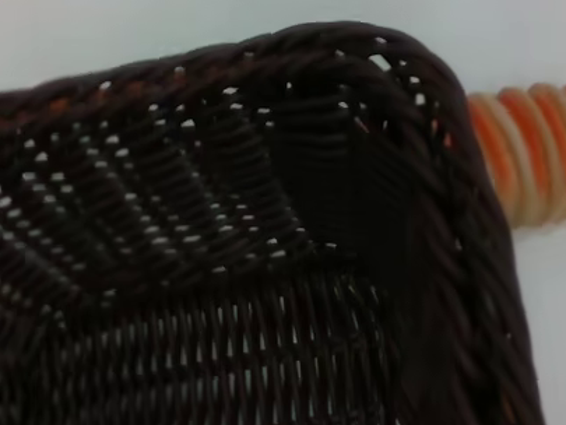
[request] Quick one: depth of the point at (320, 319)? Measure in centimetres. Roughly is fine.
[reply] 36 cm
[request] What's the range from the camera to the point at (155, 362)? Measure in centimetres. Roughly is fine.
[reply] 36 cm
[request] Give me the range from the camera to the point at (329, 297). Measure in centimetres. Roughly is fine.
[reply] 36 cm
